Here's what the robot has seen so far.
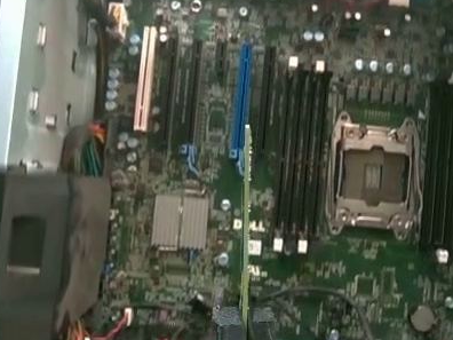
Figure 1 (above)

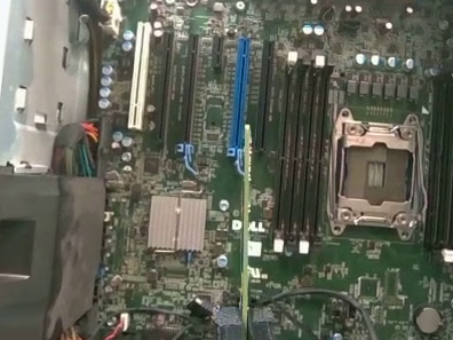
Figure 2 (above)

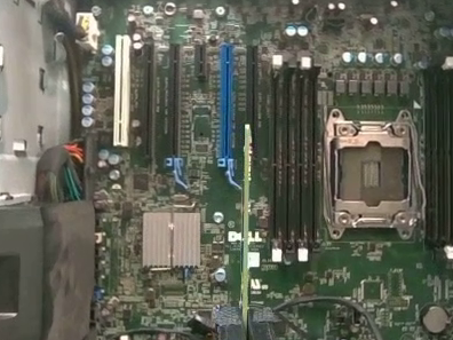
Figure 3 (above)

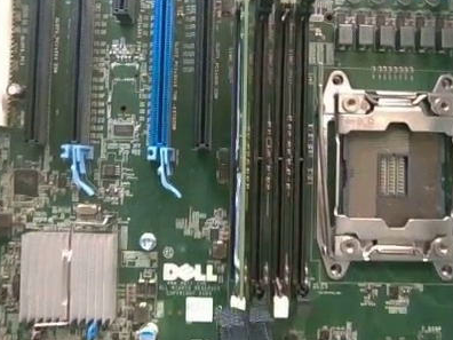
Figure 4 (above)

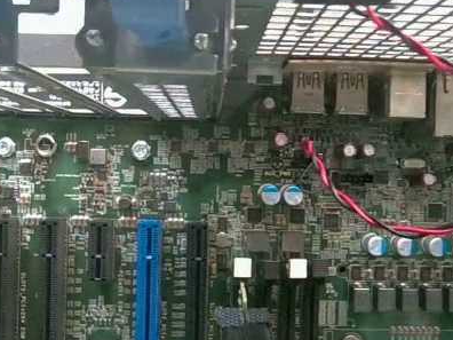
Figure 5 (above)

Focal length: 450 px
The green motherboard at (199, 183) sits 19.4 centimetres from the camera.
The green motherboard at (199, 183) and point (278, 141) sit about 3.9 centimetres from each other.
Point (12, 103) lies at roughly 15.7 centimetres from the camera.
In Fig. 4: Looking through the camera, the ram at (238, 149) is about 21.1 centimetres away.
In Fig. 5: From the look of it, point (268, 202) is 18.7 centimetres from the camera.
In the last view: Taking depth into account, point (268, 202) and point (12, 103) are 10.5 centimetres apart.
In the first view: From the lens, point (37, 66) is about 25.7 centimetres away.
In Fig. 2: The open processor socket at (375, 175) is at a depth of 36.6 centimetres.
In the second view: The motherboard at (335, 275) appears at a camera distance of 36.8 centimetres.
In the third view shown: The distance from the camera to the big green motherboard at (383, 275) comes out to 36.0 centimetres.
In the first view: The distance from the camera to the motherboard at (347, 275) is 38.0 centimetres.
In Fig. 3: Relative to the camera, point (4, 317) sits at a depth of 22.2 centimetres.
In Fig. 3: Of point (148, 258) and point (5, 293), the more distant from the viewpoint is point (148, 258).
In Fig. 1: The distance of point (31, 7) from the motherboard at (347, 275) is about 30.6 centimetres.
